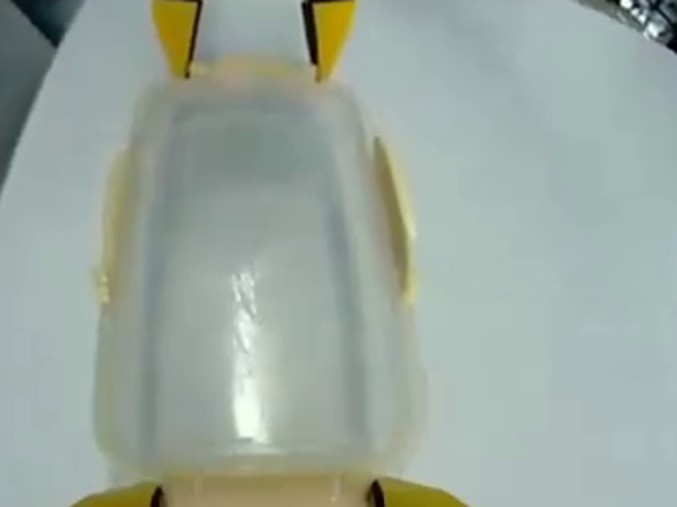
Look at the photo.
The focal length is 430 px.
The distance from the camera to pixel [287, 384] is 181mm.
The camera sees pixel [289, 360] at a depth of 186mm.
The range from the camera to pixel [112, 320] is 182mm.
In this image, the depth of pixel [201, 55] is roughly 312mm.
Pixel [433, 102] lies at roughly 331mm from the camera.
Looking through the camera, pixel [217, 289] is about 193mm away.
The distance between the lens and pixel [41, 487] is 150mm.
